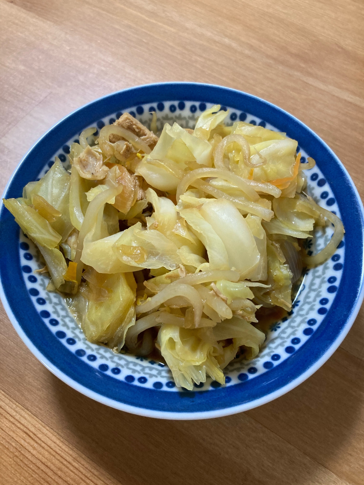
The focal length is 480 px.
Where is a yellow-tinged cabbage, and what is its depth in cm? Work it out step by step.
Location: (55, 196)
Endpoints: (56, 156), (65, 240)
Size in the image = √((65 - 56)² + (240 - 156)²) = 84 px
Real size ≈ 4.4 cm
Depth = focal length × real size / size in the image = 480 × 4.4 / 84 = 25.1 cm
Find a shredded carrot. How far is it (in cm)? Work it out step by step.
Location: (287, 179)
Endpoints: (277, 187), (300, 152)
Size in the image = √((300 - 277)² + (187 - 152)²) = 42 px
Real size ≈ 2.2 cm
Depth = focal length × real size / size in the image = 480 × 2.2 / 42 = 25.1 cm
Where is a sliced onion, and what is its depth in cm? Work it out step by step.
Location: (92, 222)
Endpoints: (77, 281), (107, 189)
Size in the image = √((107 - 77)² + (281 - 189)²) = 97 px
Real size ≈ 4.8 cm
Depth = focal length × real size / size in the image = 480 × 4.8 / 97 = 23.8 cm
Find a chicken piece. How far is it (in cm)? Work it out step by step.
Location: (135, 130)
Endpoints: (114, 122), (157, 139)
Size in the image = √((157 - 114)² + (139 - 122)²) = 46 px
Real size ≈ 2.6 cm
Depth = focal length × real size / size in the image = 480 × 2.6 / 46 = 27.1 cm
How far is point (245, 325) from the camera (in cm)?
22.5
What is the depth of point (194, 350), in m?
0.218
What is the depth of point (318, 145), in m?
0.261
